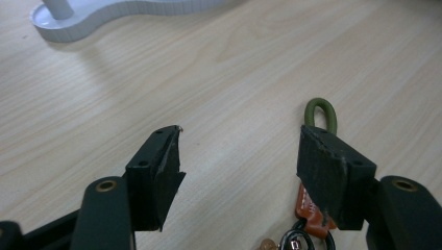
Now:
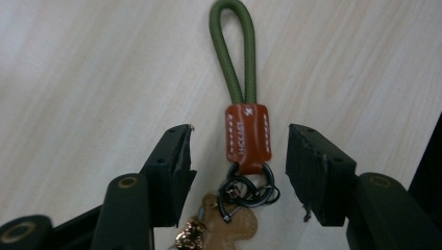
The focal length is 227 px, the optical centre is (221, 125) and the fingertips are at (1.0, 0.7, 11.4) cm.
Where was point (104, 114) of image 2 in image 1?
[203, 141]
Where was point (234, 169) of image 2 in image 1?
[300, 223]
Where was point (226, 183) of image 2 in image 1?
[291, 234]
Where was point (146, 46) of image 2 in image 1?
[251, 109]
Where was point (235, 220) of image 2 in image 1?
out of view
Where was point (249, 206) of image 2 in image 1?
out of view
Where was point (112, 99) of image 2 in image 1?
[213, 133]
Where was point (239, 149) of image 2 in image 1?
[310, 207]
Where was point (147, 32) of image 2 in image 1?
[255, 101]
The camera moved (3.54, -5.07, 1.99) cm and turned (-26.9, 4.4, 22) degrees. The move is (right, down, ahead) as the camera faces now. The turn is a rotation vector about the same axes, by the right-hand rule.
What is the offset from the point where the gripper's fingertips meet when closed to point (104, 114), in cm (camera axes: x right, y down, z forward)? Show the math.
Same point in image 1: (203, 141)
Lens distortion: small
With the camera's turn undone = (203, 141) rotated by (26.9, -4.4, -22) degrees = (170, 42)
Parallax in y = 42 - 114 = -72 px
Pixels from centre = 42 - 125 = -83 px
Depth = (focal length · move down - pixels from centre · move ahead) / parallax = (227 · (-5.07) - (-83) · 1.99) / (-72) = (-1150.89 - (-165.17)) / (-72) = -985.72 / (-72) = 13.7 cm
Right of the camera = (x - centre x) · depth / focal length = (104 - 221) · 13.7 / 227 = -7.1 cm
Down from the camera = (y - centre y) · depth / focal length = (114 - 125) · 13.7 / 227 = -0.7 cm
From the fingertips = (right, down, depth) - fingertips = (-7.1, -0.7, 13.7) - (1.0, 0.7, 11.4) = (-8.1, -1.4, 2.3) cm
Is that point where the fingertips would close? no
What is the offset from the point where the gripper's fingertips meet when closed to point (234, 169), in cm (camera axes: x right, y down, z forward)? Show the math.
Same point in image 1: (300, 223)
Lens distortion: small
With the camera's turn undone = (300, 223) rotated by (26.9, -4.4, -22) degrees = (286, 82)
Parallax in y = 82 - 169 = -87 px
Pixels from centre = 82 - 125 = -43 px
Depth = (focal length · move down - pixels from centre · move ahead) / parallax = (227 · (-5.07) - (-43) · 1.99) / (-87) = (-1150.89 - (-85.57)) / (-87) = -1065.32 / (-87) = 12.2 cm
Right of the camera = (x - centre x) · depth / focal length = (234 - 221) · 12.2 / 227 = 0.7 cm
Down from the camera = (y - centre y) · depth / focal length = (169 - 125) · 12.2 / 227 = 2.4 cm
From the fingertips = (right, down, depth) - fingertips = (0.7, 2.4, 12.2) - (1.0, 0.7, 11.4) = (-0.3, 1.7, 0.8) cm
Is that point where the fingertips would close? no
